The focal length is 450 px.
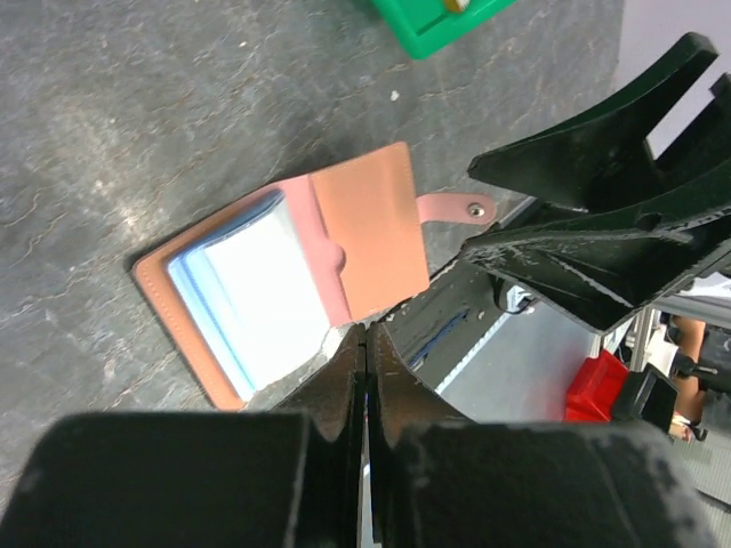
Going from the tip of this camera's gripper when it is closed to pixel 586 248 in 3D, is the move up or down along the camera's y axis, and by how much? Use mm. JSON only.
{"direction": "up", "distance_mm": 32}

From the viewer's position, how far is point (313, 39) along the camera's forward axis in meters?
0.234

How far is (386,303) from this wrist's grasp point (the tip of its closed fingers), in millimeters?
147

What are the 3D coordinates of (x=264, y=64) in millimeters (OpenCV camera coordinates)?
(-53, -103, 217)

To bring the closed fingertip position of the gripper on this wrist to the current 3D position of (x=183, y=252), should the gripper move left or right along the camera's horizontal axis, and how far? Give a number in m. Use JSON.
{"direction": "left", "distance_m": 0.085}

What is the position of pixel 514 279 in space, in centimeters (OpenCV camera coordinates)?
(7.1, 0.2, 22.2)

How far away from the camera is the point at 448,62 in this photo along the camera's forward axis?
0.324 m

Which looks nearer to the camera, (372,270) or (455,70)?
(372,270)

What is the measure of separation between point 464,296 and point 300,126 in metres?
0.247

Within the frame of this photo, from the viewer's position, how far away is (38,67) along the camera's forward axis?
15.4 centimetres

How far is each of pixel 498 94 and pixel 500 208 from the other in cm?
10.7

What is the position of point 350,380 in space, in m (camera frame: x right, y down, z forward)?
(-0.005, 0.022, 0.094)

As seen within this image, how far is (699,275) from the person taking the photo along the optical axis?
180mm

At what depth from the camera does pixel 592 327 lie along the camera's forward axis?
21.7 cm

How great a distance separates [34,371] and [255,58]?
16.7 centimetres

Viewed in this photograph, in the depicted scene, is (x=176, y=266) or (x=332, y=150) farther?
(x=332, y=150)

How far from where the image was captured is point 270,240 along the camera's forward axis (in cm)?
23.6

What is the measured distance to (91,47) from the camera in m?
0.164

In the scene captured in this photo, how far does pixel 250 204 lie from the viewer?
23.2 cm

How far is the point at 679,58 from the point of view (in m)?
0.206

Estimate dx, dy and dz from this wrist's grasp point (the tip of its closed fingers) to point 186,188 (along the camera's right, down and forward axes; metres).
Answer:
(-0.083, -0.059, 0.055)

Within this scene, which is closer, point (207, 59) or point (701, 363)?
point (207, 59)

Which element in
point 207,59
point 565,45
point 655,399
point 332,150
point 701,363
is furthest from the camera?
point 701,363

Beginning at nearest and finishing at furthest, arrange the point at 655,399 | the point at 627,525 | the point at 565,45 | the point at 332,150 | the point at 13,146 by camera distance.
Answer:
the point at 627,525 < the point at 13,146 < the point at 332,150 < the point at 565,45 < the point at 655,399

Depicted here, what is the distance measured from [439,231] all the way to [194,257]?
0.214m

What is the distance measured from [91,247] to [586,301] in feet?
0.739
